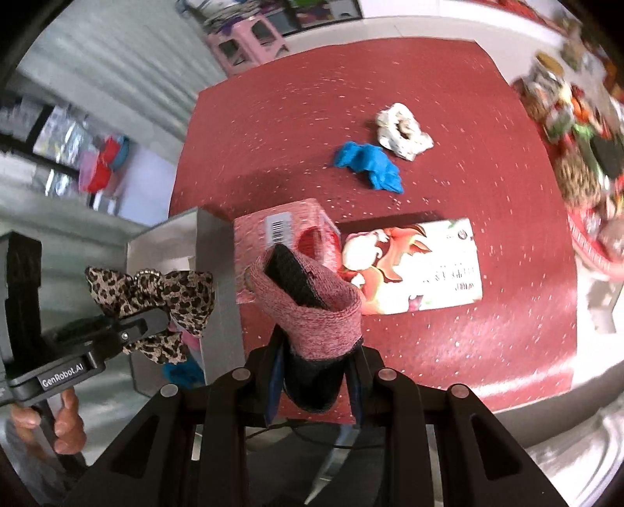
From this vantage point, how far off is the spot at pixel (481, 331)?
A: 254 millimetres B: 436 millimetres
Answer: A
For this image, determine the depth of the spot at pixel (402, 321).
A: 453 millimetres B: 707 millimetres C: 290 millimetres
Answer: C
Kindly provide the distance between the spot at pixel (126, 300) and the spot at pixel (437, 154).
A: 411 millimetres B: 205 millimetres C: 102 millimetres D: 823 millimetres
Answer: A
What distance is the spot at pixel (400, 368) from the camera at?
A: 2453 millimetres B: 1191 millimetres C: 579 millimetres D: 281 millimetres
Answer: D
